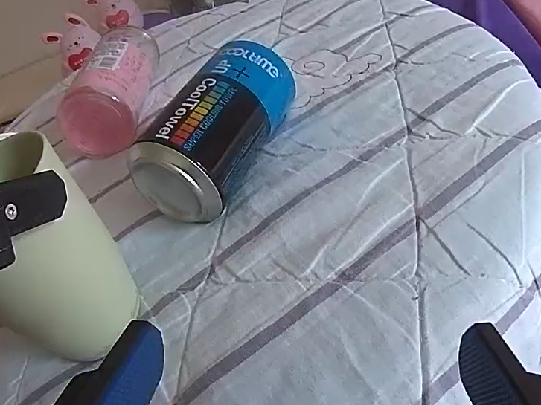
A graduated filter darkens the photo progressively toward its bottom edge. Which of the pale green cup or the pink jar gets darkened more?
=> the pale green cup
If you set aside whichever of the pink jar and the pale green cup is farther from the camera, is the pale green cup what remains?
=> yes
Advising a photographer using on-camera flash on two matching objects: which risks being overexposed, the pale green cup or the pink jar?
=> the pale green cup
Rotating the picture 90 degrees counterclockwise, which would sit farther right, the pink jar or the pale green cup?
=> the pale green cup
